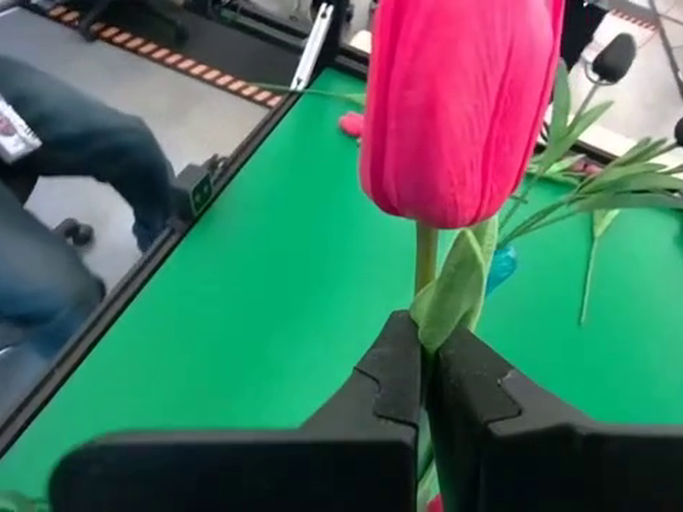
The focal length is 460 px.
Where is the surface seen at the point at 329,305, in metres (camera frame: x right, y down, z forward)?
(-0.013, 0.058, 0.547)

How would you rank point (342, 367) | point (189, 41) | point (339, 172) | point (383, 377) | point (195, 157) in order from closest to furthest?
point (383, 377)
point (342, 367)
point (339, 172)
point (195, 157)
point (189, 41)

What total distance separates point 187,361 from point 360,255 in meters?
0.25

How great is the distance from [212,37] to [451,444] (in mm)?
2720

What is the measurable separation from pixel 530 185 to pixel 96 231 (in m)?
1.39

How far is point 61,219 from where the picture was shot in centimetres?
156.7

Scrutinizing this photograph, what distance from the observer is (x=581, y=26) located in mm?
2406

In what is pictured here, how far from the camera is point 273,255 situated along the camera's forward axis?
57.6 cm

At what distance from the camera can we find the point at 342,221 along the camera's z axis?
2.078 ft

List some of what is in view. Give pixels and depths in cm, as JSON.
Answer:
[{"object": "red tulip", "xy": [457, 107], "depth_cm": 7.8}]

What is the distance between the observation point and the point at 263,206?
0.62 m

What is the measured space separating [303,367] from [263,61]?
224.0cm

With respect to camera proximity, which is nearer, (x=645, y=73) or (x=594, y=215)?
(x=594, y=215)

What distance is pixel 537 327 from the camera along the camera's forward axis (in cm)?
58.3

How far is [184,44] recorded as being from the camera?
234.2 centimetres

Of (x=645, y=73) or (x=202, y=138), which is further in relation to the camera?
(x=645, y=73)

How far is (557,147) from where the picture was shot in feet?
1.51

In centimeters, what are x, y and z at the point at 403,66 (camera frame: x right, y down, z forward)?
(1.1, -3.3, 7.9)
